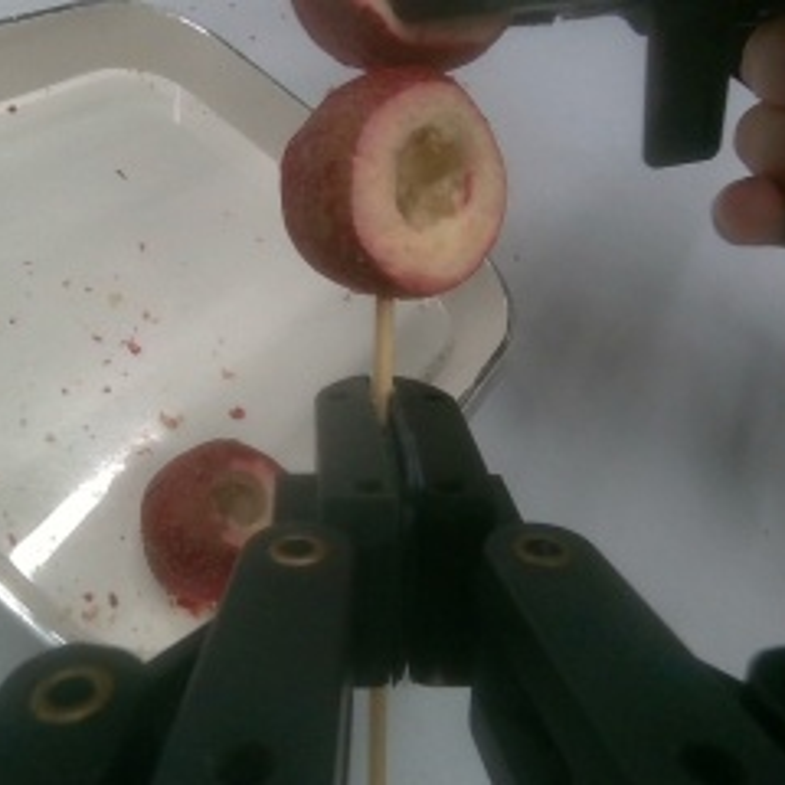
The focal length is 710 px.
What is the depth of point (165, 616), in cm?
13.0
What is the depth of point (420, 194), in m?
0.083
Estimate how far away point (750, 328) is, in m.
0.276
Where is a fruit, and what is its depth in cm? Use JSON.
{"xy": [394, 188], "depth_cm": 8.1}
